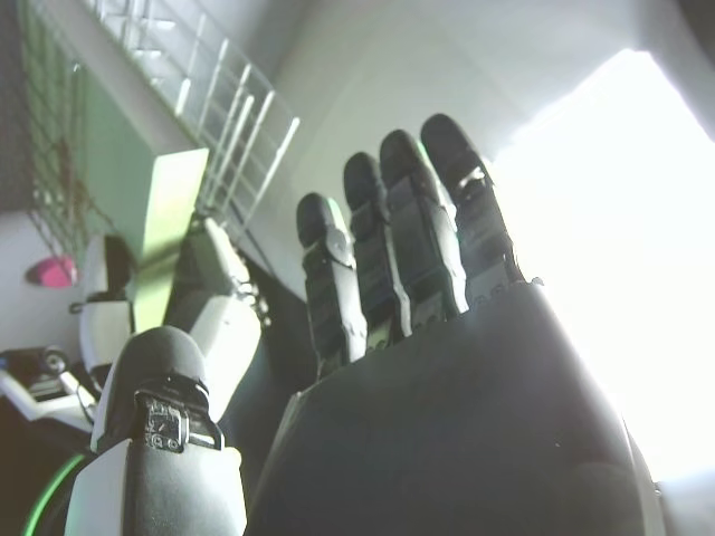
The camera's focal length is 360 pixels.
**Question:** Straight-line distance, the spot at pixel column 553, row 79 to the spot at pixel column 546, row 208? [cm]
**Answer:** The spot at pixel column 553, row 79 and the spot at pixel column 546, row 208 sit about 12.8 centimetres from each other.

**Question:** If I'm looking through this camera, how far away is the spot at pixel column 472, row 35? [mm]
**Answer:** The spot at pixel column 472, row 35 is at a depth of 372 millimetres.

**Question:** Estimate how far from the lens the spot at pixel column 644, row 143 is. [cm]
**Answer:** The camera sees the spot at pixel column 644, row 143 at a depth of 35.1 centimetres.

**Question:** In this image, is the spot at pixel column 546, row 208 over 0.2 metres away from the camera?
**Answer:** Yes

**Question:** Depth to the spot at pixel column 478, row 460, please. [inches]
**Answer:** The spot at pixel column 478, row 460 is at a depth of 2.4 inches.

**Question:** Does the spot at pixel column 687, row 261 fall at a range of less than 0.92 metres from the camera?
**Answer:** Yes

